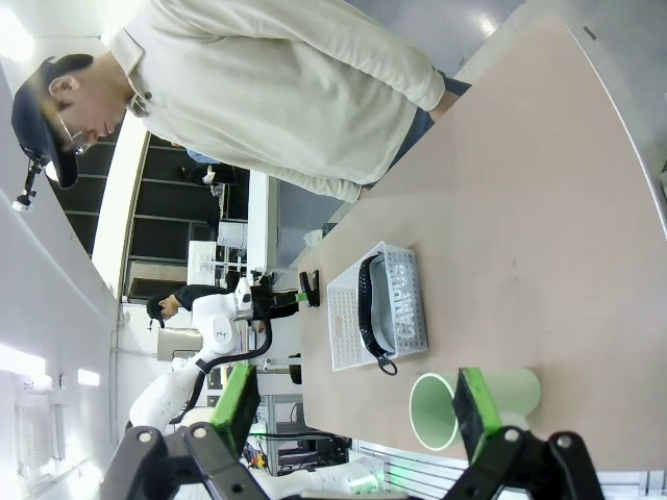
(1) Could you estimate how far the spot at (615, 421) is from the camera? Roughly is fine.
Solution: 12 in
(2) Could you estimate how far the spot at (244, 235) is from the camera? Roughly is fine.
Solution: 194 in
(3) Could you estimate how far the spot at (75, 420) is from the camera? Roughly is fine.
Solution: 117 in
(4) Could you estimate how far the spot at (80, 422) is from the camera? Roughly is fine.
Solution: 122 in
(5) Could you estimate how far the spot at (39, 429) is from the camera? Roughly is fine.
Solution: 84 in
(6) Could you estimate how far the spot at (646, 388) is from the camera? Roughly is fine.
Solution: 11 in
